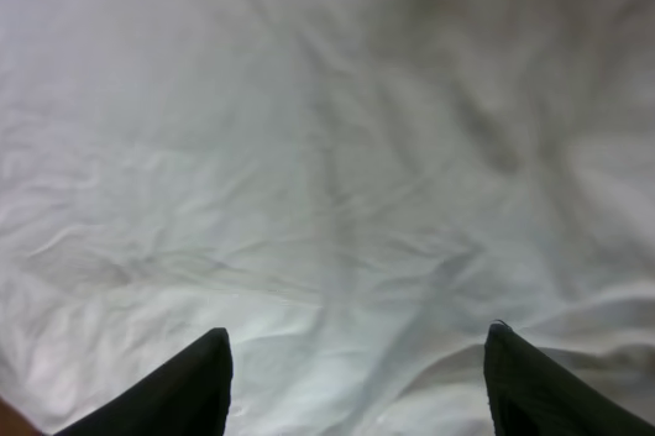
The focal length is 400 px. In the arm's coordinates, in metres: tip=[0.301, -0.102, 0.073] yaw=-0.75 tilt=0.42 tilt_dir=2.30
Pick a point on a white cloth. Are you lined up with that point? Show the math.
White cloth: pixel (359, 177)
Where the gripper would land: (438, 226)
Error right in the picture ≈ -0.036 m
Error up in the picture ≈ 0.017 m
Picture right, in the arm's axes = (cos(yaw), sin(yaw)) = (cos(-0.75), sin(-0.75)) = (0.732, -0.682)
Picture up, in the arm's axes = (-sin(yaw), cos(yaw)) = (0.682, 0.732)
Move = error right × picture right + error up × picture up = -0.036 × (0.732, -0.682) + 0.017 × (0.682, 0.732) = (-0.015, 0.037) m
Target = tip + move = (0.301, -0.102) + (-0.015, 0.037) = (0.286, -0.065) m
Distance to move = √((-0.015)² + 0.037²) = 0.040 m
Lined up (within 0.02 m)? 0.040 ≥ 0.02, so no
